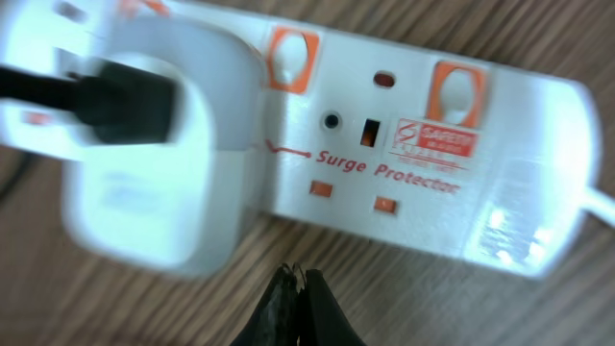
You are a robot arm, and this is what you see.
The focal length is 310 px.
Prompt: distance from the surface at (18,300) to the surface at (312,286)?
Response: ~17.2 cm

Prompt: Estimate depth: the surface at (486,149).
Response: ~9.5 cm

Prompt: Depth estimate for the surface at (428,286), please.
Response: ~13.4 cm

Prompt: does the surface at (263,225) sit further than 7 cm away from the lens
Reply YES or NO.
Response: YES

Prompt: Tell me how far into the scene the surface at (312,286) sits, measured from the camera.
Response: ~7.8 cm

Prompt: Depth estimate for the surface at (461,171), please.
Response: ~9.7 cm

